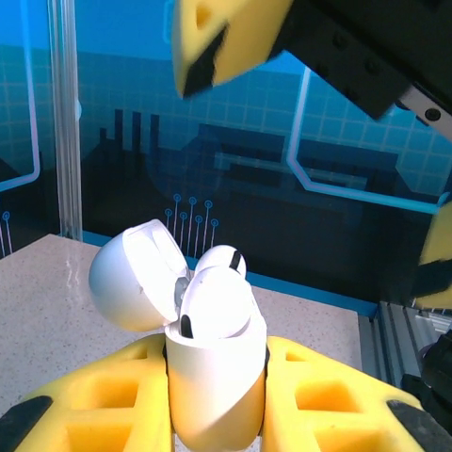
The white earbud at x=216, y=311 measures 1.5 centimetres across.
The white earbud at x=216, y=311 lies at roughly 7.4 centimetres from the camera.
